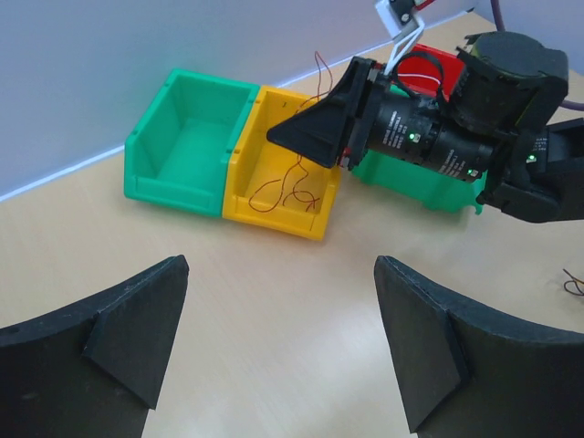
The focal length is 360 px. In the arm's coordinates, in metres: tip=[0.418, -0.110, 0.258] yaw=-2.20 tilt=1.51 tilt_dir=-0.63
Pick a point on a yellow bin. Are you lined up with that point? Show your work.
Yellow bin: at (278, 191)
Going straight down, the gripper lands at: (279, 385)
Offset right in the picture ≈ -0.005 m
Offset up in the picture ≈ 0.235 m
Picture right, in the arm's axes = (cos(yaw), sin(yaw)) = (cos(-2.20), sin(-2.20)) = (-0.589, -0.808)
Picture up, in the arm's axes = (-sin(yaw), cos(yaw)) = (0.808, -0.589)
Move = offset right * picture right + offset up * picture up = -0.005 * (-0.589, -0.808) + 0.235 * (0.808, -0.589) = (0.193, -0.134) m
Target = tip + move = (0.418, -0.110) + (0.193, -0.134) = (0.611, -0.244) m
Length of the move = sqrt(0.193^2 + (-0.134)^2) = 0.235 m
Lined up (within 0.02 m)? 0.235 >= 0.02, so no
